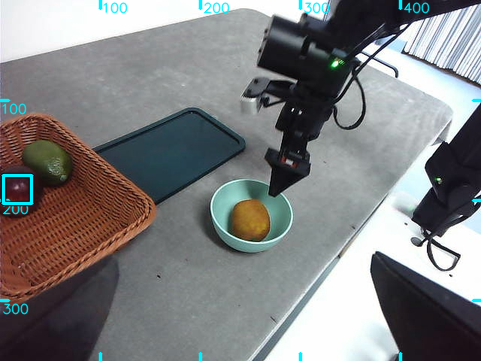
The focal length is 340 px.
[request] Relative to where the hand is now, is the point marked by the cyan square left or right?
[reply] left
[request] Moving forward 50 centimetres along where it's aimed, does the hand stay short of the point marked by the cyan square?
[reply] no
